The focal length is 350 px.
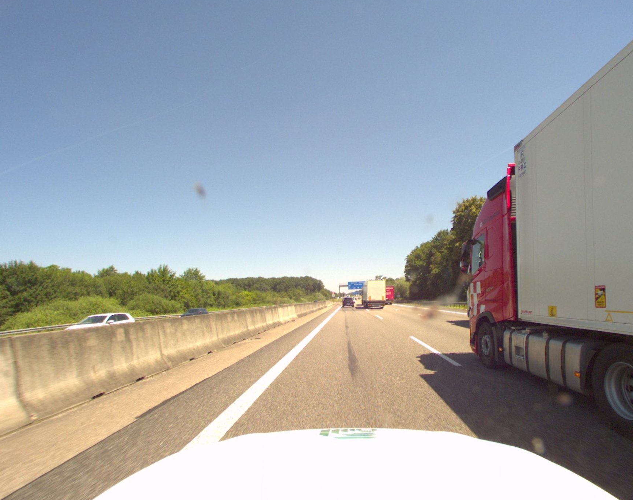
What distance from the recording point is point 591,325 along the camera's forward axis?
12.6ft

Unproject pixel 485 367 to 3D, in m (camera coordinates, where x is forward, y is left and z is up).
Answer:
(6.89, -3.53, -2.41)

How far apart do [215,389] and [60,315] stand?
40921 mm

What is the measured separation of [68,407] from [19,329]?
3870 centimetres

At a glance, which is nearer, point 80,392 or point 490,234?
point 80,392

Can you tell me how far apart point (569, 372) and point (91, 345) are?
7.43 meters

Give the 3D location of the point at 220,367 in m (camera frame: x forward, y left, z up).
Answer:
(7.91, 2.14, -2.63)

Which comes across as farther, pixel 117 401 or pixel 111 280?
pixel 111 280

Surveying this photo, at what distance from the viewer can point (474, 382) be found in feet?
19.0

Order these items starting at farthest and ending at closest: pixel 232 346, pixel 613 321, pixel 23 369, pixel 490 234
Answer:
pixel 232 346 > pixel 490 234 > pixel 23 369 > pixel 613 321

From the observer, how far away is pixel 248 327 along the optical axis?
1523 cm

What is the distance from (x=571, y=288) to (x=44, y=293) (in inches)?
2369

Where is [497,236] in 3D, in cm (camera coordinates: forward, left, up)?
(679, -358, 26)

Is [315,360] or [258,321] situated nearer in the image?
[315,360]

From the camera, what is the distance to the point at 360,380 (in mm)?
6242

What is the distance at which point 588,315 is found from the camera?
13.1ft

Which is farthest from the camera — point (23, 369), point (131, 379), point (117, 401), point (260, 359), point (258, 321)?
point (258, 321)

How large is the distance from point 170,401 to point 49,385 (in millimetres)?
1666

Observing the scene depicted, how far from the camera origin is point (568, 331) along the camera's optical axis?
4888 mm

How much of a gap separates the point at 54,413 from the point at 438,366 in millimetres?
6656

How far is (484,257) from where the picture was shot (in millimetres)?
7069

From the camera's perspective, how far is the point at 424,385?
5621 millimetres

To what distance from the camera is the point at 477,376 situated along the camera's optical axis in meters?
6.10
